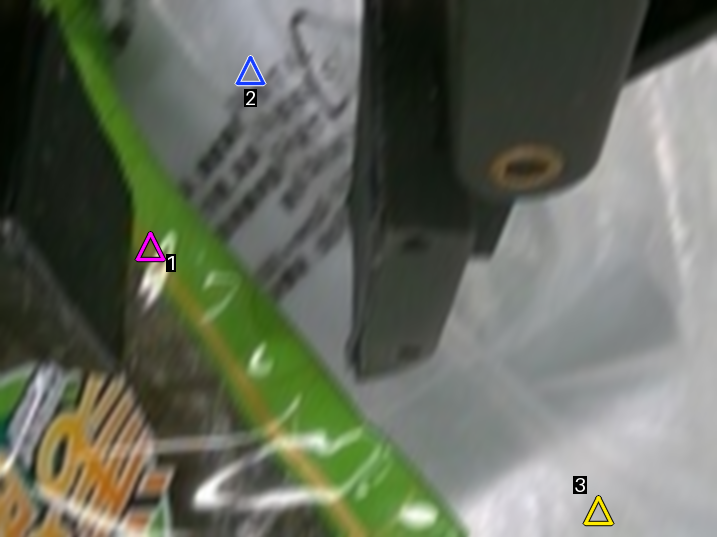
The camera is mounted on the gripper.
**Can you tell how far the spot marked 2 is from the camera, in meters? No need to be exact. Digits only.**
0.15

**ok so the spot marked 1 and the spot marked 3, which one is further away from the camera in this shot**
spot marked 3

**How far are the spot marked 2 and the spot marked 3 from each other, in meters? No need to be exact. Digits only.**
0.10

